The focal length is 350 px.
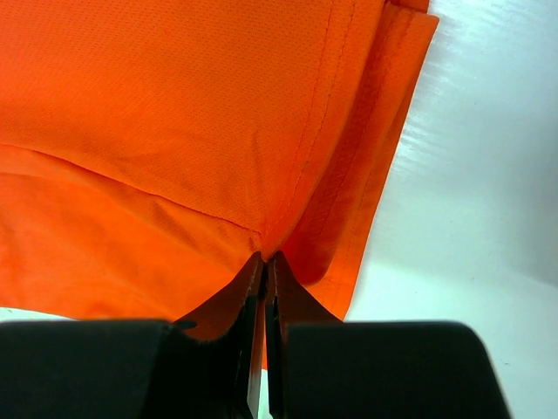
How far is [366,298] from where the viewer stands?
9.22 inches

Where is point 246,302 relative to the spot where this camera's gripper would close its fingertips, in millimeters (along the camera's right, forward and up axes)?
(-4, -60, -4)

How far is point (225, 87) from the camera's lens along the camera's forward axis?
152 mm

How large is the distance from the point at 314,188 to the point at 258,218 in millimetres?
39

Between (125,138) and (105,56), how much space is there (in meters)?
0.04

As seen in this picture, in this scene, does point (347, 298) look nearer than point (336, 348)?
No

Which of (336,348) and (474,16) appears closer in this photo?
(336,348)

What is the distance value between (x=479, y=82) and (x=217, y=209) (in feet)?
0.44

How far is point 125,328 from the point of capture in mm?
33

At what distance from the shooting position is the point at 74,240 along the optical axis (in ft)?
0.77

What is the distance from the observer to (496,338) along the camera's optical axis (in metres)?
0.23

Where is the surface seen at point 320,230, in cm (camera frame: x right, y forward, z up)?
(2.0, 17.8, -1.0)

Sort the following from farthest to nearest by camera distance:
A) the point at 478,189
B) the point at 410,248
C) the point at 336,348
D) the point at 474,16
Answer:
the point at 410,248 → the point at 478,189 → the point at 474,16 → the point at 336,348

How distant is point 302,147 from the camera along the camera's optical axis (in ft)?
0.52

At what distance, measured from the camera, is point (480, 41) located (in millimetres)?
127

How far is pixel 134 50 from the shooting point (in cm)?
14.9

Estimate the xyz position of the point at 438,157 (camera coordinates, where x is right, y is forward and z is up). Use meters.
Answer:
(0.074, 0.159, 0.025)

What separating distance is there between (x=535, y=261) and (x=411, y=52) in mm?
138

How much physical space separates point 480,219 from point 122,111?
18.9 cm

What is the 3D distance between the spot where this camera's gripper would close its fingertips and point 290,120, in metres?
0.06

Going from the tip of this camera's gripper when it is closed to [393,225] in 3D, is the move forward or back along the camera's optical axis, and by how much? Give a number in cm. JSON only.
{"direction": "forward", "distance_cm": 4.1}

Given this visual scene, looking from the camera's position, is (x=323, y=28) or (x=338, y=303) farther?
(x=338, y=303)

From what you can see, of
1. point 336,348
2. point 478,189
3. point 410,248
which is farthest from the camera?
point 410,248

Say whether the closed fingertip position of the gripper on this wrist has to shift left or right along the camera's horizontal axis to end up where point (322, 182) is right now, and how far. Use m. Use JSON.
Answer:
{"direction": "right", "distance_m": 0.025}

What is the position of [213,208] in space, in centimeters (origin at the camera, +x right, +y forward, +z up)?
(-3.7, 18.9, 0.2)

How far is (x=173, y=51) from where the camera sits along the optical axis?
0.481 feet

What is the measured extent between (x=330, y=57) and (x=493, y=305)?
0.18 metres
